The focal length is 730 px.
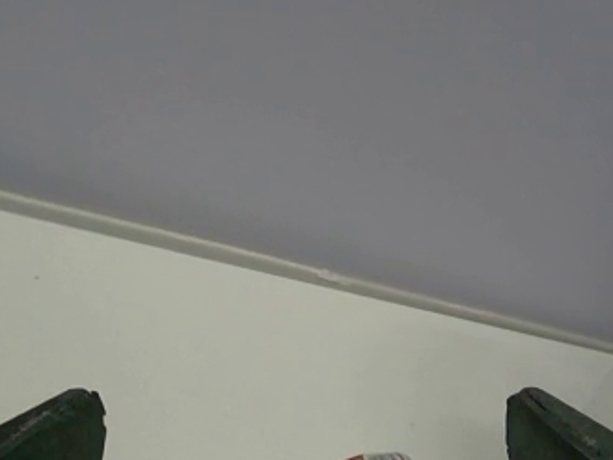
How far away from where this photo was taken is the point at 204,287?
2.424 feet

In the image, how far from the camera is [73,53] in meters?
0.677

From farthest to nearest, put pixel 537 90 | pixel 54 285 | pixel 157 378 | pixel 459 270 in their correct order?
pixel 459 270
pixel 537 90
pixel 54 285
pixel 157 378

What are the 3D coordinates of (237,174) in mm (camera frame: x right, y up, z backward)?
(-71, 56, -774)

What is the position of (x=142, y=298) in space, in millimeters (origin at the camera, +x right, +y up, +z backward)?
(-153, -66, -688)

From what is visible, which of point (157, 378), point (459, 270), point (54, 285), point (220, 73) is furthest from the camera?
point (459, 270)

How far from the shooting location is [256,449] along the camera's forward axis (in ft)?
1.946

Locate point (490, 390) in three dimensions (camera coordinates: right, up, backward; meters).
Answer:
(0.210, -0.182, -0.805)

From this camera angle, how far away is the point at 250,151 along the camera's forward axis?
0.762 metres

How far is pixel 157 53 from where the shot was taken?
68.8cm

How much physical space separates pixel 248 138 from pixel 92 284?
0.697 feet

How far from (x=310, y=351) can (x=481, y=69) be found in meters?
0.330

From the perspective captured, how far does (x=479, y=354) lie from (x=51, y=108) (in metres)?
0.536

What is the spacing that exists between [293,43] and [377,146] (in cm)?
14.5

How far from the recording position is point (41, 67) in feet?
2.231

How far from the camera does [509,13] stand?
0.717 m

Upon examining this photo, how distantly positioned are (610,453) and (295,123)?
668 mm

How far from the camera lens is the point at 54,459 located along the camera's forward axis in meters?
0.122

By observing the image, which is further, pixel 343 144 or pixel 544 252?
pixel 544 252

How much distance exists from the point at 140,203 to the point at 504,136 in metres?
0.394

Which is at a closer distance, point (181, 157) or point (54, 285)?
point (54, 285)

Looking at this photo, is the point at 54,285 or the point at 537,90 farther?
the point at 537,90

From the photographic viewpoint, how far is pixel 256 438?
23.74 inches
